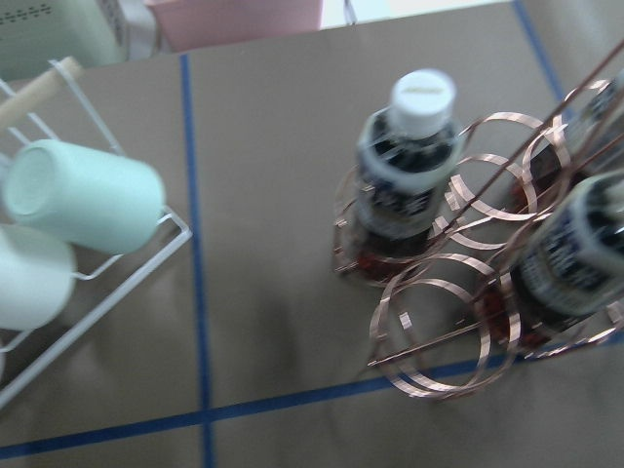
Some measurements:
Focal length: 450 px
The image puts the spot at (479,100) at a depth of 493 mm.
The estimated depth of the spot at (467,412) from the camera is 372 mm.
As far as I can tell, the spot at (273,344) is 399 mm from the camera.
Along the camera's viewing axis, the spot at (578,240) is 255 mm out.
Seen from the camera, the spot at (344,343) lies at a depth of 397 mm.
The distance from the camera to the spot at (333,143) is 477 mm.
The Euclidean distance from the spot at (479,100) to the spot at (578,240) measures 282 mm.
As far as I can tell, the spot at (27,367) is 396 mm from the camera.
